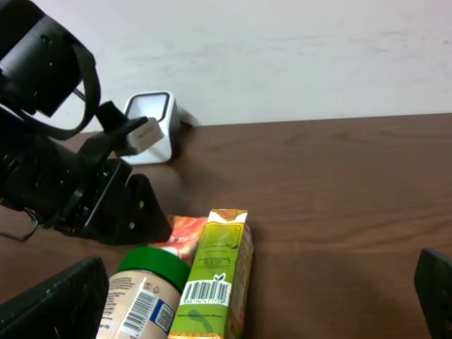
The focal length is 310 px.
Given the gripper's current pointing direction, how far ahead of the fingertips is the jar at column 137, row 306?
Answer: 3.0 inches
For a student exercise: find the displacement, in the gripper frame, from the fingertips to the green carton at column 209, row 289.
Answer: Left by 1.3 inches / down by 3.9 inches / forward by 3.6 inches
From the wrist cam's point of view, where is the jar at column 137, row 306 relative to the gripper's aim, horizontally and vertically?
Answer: Left by 3.2 inches / down by 3.9 inches
